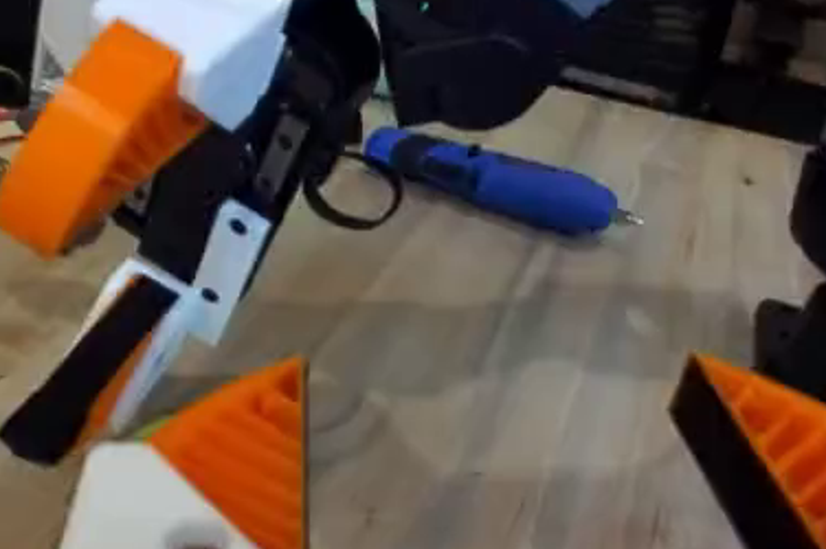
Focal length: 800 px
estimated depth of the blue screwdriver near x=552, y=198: 60.2cm.
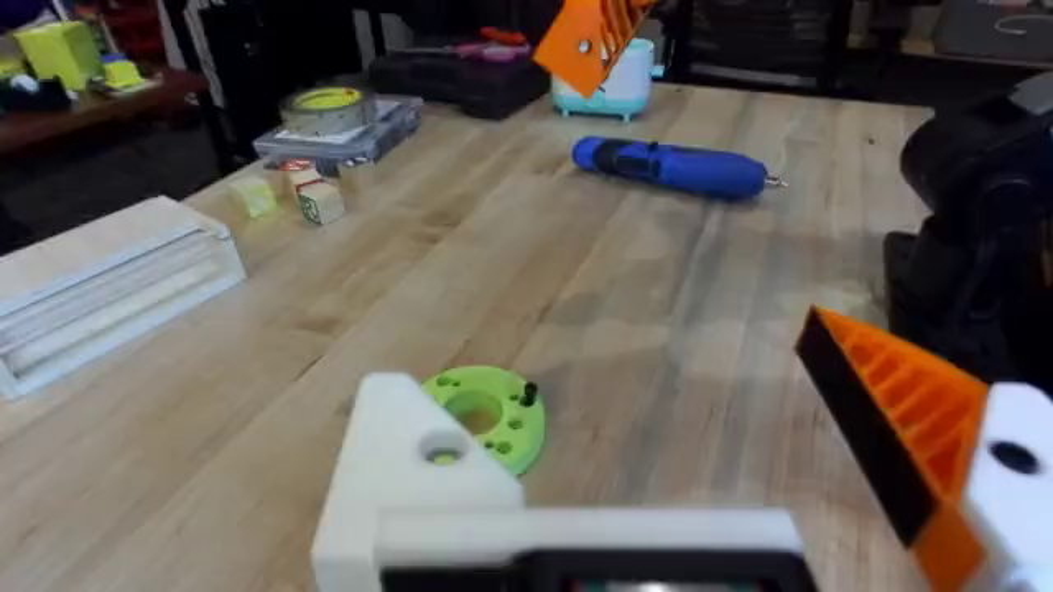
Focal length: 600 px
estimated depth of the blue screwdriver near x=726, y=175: 59.0cm.
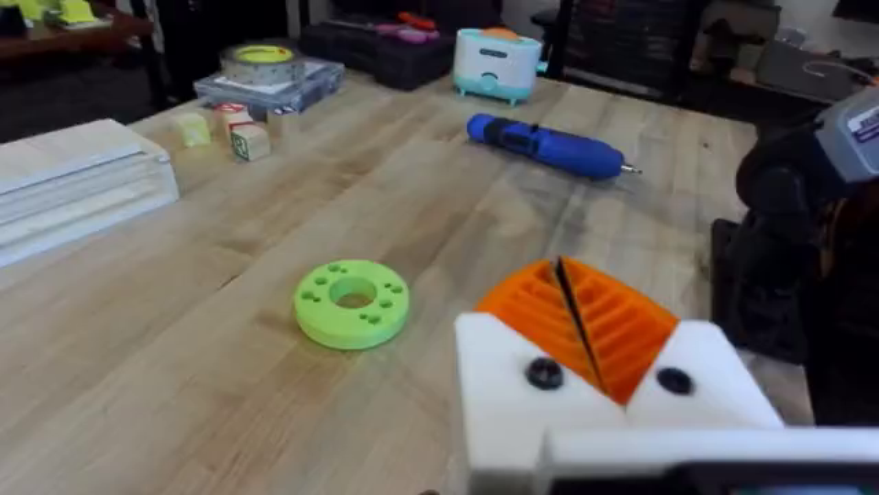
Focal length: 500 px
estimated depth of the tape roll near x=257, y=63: 67.9cm.
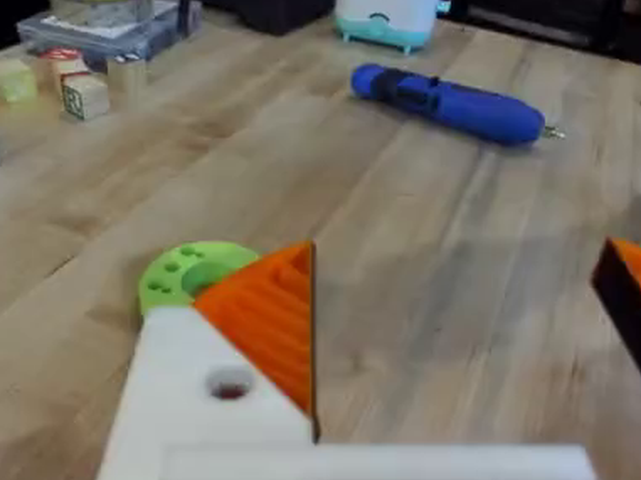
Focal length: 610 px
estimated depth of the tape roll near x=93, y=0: 67.6cm.
